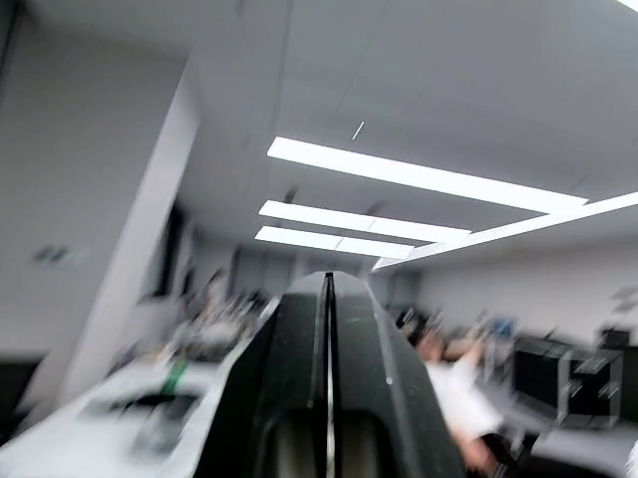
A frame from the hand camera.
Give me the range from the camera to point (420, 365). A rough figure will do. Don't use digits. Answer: Sixty-two millimetres
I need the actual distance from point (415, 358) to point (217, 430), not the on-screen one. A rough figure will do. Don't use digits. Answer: Forty millimetres
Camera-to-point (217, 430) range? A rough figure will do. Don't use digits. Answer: Fifty-four millimetres
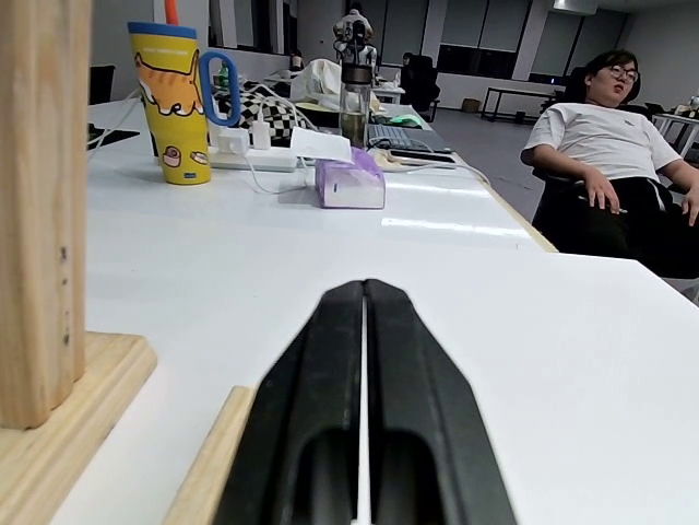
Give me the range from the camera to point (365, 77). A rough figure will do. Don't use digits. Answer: Six hundred sixty-three millimetres
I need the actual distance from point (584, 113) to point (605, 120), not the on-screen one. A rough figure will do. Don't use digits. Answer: Eighty millimetres
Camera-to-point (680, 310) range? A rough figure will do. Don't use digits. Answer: Three hundred twenty-three millimetres
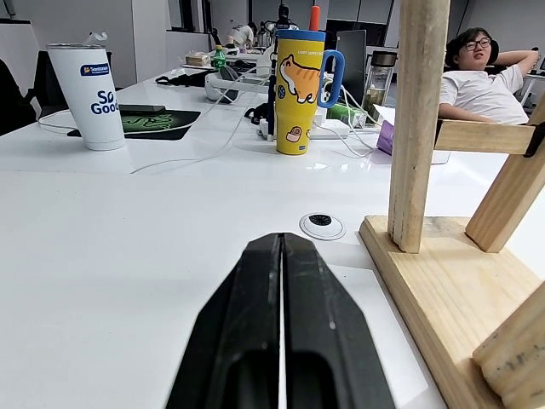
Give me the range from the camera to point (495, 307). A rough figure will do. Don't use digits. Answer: Two hundred millimetres
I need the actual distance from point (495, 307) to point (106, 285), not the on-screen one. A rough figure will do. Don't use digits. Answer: Three hundred nineteen millimetres
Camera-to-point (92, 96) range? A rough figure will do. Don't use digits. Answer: Four hundred thirty millimetres
